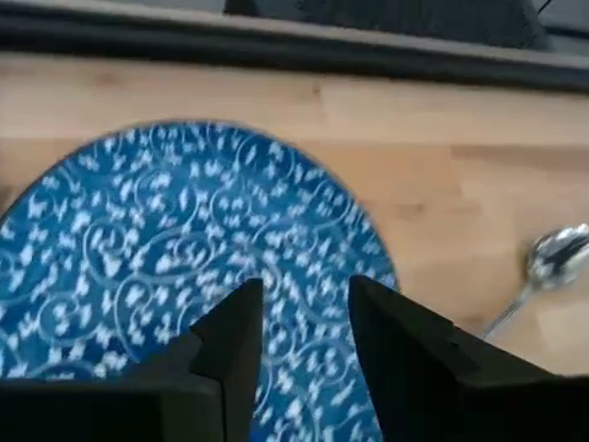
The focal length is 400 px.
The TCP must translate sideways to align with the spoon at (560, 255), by 20.6 cm to the right.
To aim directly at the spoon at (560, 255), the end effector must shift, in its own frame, down.
